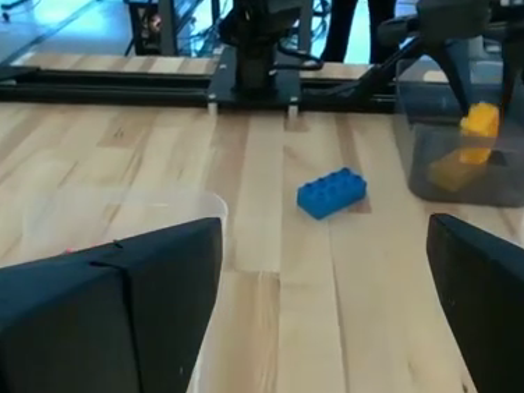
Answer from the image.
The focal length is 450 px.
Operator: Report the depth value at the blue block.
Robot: The depth is 438 mm.
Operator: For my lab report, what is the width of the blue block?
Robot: Best guess: 37 mm.
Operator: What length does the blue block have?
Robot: Around 71 mm, longest side.
